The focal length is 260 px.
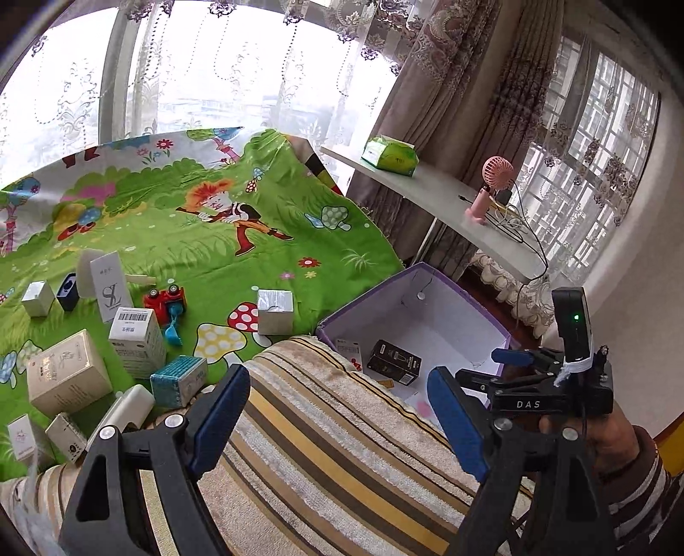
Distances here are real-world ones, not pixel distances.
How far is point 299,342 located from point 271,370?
0.059 m

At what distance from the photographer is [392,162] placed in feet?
2.110

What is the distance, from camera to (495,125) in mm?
1017

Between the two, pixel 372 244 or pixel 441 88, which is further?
pixel 441 88

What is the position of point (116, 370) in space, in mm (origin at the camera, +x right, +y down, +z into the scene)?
(-239, 80, 203)

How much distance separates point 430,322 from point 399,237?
0.950 meters

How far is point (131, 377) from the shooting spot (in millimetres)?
205

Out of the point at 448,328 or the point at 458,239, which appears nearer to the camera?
the point at 448,328

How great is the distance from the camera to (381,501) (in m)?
0.120

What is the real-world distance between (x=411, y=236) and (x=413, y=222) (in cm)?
8.5

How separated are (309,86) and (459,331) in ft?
2.714

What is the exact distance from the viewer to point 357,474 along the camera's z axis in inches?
5.29

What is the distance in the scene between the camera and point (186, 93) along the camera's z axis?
446 mm

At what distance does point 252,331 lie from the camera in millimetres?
301

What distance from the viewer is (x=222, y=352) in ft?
0.880

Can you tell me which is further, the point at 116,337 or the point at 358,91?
the point at 358,91

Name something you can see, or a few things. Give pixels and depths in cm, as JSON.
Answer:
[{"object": "green sheet", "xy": [205, 243], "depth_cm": 39.0}, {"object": "striped blanket", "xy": [324, 448], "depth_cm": 14.7}, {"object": "red toy car", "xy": [164, 299], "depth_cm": 25.6}]

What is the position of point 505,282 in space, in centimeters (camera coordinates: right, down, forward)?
(110.1, -8.8, 147.1)
